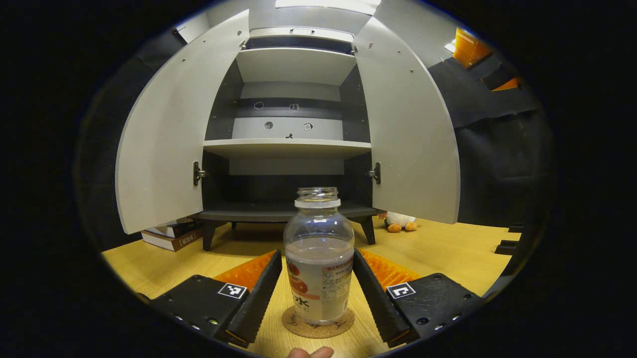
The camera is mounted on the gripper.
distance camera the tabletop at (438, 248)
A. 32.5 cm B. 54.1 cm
A
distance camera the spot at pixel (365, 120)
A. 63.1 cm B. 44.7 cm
B
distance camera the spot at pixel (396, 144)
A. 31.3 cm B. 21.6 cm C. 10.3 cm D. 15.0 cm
A
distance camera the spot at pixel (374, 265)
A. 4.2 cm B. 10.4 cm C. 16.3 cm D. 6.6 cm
B
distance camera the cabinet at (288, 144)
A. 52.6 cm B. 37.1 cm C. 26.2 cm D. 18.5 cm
B
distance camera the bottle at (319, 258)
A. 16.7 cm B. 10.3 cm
B
